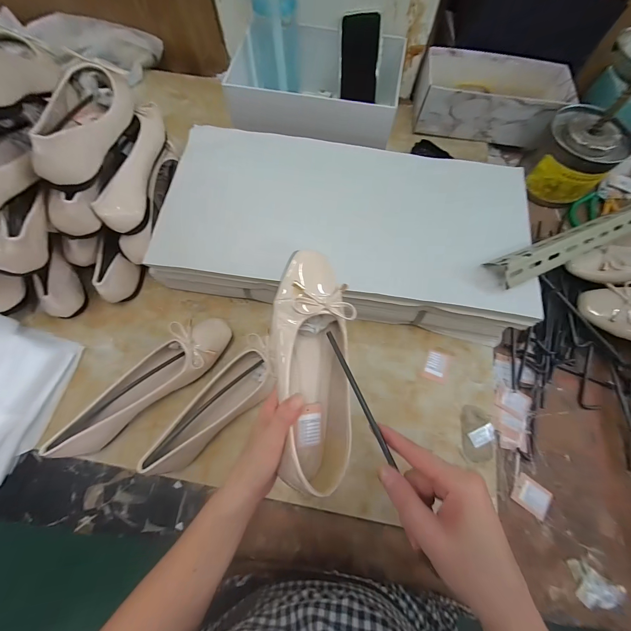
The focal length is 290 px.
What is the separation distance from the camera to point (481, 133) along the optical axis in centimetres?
58.8

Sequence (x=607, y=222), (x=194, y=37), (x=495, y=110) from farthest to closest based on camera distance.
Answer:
(x=194, y=37) → (x=495, y=110) → (x=607, y=222)

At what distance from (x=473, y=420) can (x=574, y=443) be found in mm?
157

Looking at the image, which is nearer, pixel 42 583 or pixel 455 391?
pixel 455 391

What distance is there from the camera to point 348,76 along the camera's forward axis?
563 mm

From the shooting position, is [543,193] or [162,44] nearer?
[543,193]

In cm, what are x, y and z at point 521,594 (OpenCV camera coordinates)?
(14.1, 19.1, 19.9)

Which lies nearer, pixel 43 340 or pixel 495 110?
pixel 43 340

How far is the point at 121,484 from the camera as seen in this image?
1.299ft

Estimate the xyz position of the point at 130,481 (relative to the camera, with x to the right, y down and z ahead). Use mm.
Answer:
(-252, 227, 395)

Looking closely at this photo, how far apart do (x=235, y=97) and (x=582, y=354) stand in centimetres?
71.3

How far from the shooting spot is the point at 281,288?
30.4 centimetres

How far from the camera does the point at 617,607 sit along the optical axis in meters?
0.355

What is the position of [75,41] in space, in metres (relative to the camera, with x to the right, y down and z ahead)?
(-0.517, -0.590, 0.625)

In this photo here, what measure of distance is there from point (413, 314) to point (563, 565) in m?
0.368

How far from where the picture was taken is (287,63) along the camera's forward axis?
0.571 metres

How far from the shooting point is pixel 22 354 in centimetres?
41.6

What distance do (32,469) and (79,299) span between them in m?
0.243

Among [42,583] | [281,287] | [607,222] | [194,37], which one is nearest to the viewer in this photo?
[281,287]

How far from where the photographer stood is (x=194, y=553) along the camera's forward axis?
10.45 inches

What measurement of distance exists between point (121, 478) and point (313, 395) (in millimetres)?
306

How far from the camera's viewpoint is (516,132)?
0.576 metres

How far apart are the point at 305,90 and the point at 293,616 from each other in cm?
82.5
